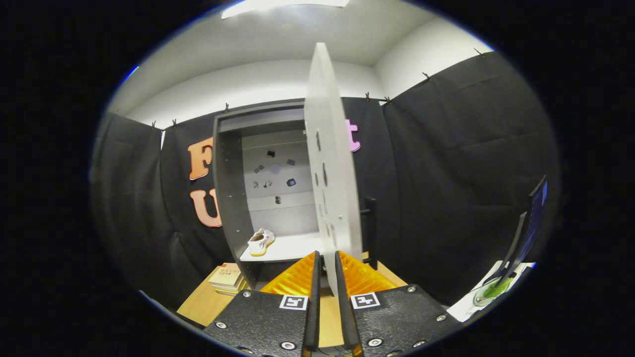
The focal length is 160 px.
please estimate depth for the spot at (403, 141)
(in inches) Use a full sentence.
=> The distance from the camera to the spot at (403, 141) is 42.9in.
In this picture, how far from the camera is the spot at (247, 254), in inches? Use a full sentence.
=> The spot at (247, 254) lies at roughly 20.8in from the camera.
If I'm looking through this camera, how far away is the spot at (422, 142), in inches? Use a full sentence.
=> The camera sees the spot at (422, 142) at a depth of 36.4in.
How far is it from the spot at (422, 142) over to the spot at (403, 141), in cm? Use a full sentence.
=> The spot at (422, 142) and the spot at (403, 141) are 18.4cm apart.
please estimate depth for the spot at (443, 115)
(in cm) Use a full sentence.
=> From the lens, the spot at (443, 115) is about 71.2cm away.
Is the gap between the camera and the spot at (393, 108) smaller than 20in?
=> No.
